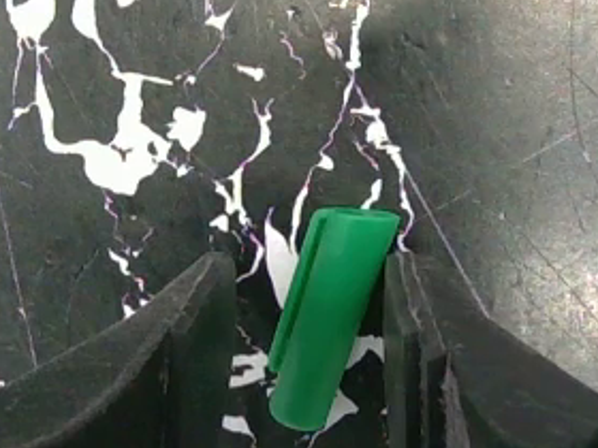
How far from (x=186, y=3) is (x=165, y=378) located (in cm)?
8.0

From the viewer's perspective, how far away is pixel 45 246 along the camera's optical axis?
0.527 ft

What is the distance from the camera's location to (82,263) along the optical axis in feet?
0.53

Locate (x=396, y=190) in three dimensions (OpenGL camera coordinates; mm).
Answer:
(18, 6, -150)

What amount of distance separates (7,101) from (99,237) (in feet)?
0.10

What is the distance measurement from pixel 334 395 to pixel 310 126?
0.05 metres

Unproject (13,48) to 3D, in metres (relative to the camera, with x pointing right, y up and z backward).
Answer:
(-0.051, 0.032, -0.153)

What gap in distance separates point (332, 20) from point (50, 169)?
5.9 centimetres

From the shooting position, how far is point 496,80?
0.14m

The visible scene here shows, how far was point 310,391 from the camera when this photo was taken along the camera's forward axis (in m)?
0.15

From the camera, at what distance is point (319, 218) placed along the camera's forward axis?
14.8 cm

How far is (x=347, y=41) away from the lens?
0.14 m

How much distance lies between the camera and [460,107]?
14.5 cm

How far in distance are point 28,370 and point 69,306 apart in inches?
0.62

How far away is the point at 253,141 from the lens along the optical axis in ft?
0.50

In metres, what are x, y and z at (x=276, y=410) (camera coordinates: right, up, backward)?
(-0.004, -0.033, -0.154)

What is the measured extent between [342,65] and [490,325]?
0.195 ft

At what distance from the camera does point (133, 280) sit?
16.0cm
